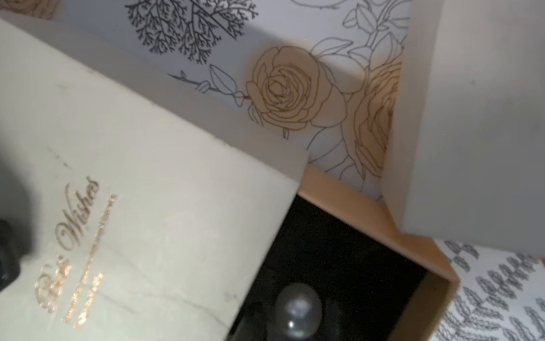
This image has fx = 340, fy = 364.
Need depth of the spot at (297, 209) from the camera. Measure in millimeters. Its depth is about 101 mm.
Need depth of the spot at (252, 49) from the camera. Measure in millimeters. Its depth is about 112 mm.
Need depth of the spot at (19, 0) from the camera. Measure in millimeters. Its depth is about 122 mm.
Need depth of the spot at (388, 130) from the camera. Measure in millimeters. Its depth is about 111 mm.
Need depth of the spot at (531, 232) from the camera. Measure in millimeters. Its depth is about 78 mm.
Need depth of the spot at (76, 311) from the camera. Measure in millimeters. Its depth is about 104 mm.
